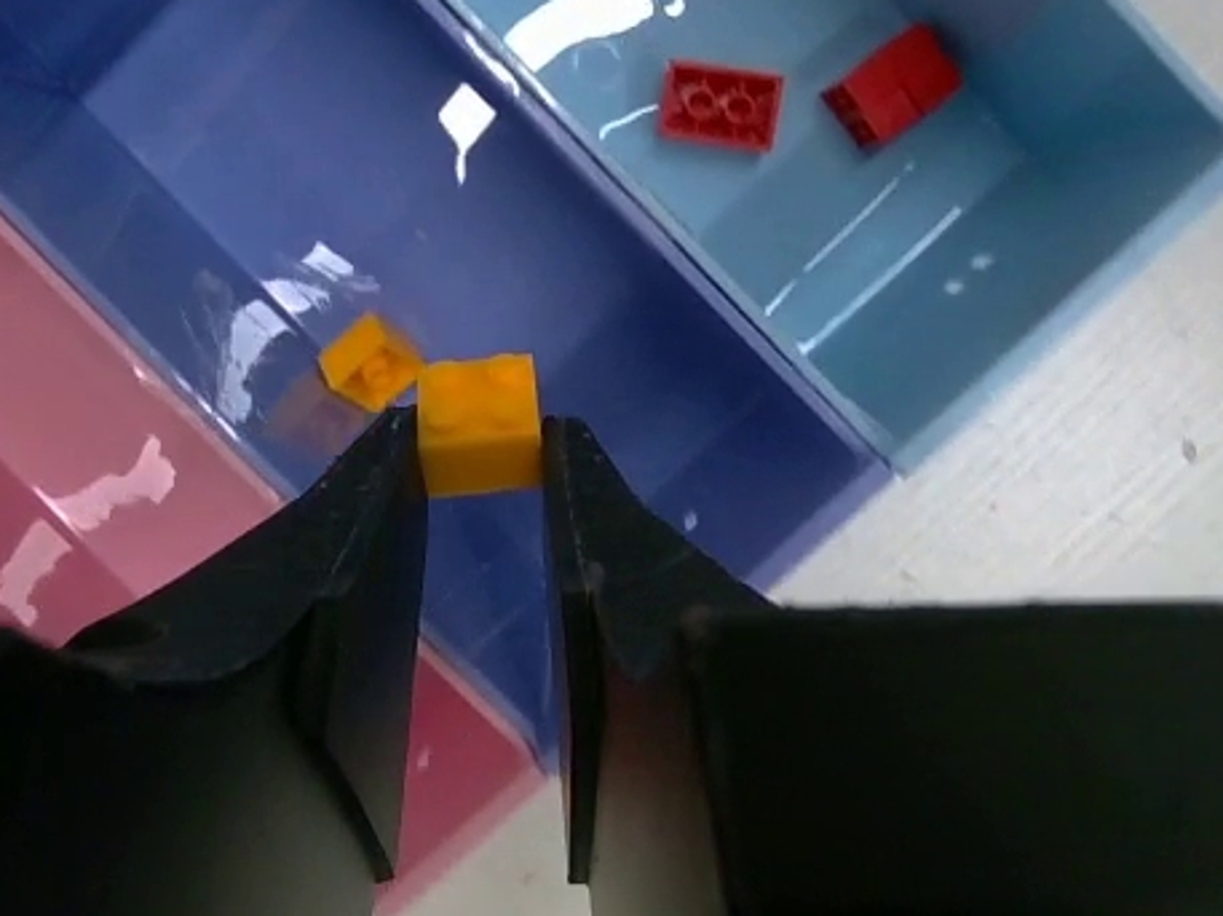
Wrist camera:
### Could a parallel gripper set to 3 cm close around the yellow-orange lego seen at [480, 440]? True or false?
True.

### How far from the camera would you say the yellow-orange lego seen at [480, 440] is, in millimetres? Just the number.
133

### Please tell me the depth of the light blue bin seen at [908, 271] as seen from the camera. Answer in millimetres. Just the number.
225

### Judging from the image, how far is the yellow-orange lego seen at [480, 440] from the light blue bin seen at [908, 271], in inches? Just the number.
5.1

